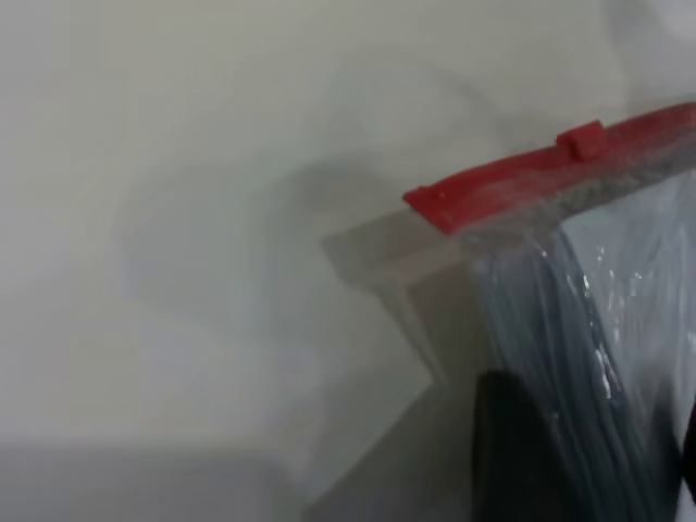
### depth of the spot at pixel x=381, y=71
Roughly 6.6 inches.

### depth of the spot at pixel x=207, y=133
Roughly 5.3 inches.

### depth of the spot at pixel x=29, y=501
Roughly 3.9 inches.

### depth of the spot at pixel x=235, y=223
Roughly 5.2 inches.

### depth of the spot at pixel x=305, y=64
Roughly 6.1 inches.

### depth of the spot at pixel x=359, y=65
Roughly 6.4 inches.

